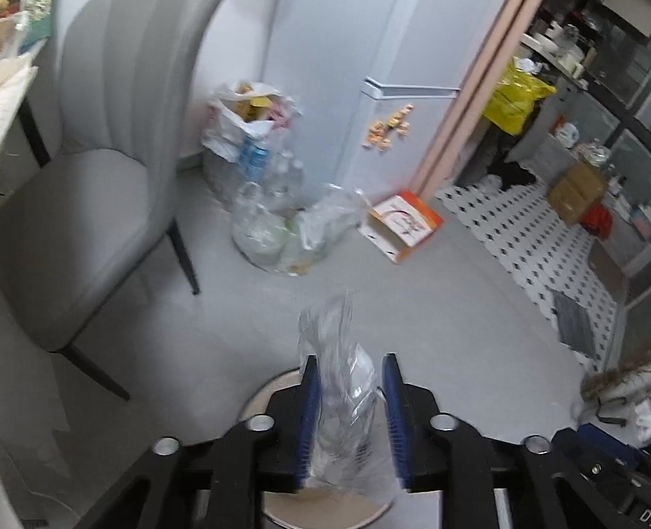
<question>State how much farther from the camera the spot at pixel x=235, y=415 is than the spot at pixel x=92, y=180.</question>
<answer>The depth of the spot at pixel x=235, y=415 exceeds that of the spot at pixel x=92, y=180 by 0.213 m.</answer>
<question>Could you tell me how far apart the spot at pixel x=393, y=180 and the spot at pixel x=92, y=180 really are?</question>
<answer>The segment joining the spot at pixel x=393, y=180 and the spot at pixel x=92, y=180 has a length of 0.976 m.</answer>
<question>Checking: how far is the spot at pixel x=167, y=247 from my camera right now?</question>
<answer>The depth of the spot at pixel x=167, y=247 is 0.972 m.</answer>
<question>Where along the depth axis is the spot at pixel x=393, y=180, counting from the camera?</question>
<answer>In this image, the depth of the spot at pixel x=393, y=180 is roughly 1.133 m.</answer>
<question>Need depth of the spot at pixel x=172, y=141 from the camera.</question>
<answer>From where the picture was taken, the spot at pixel x=172, y=141 is about 0.422 m away.</answer>
